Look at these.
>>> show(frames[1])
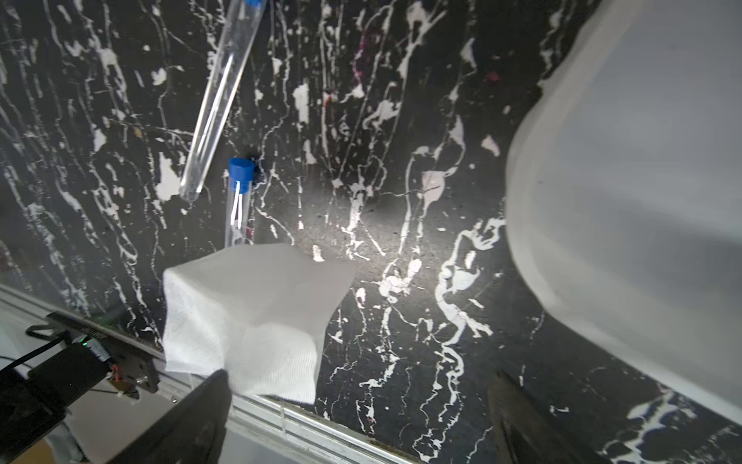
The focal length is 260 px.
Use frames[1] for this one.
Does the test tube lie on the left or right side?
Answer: left
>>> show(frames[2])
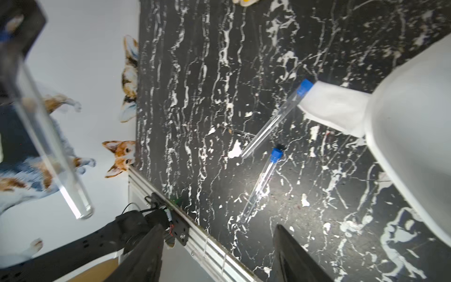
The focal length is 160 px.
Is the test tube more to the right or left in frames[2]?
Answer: right
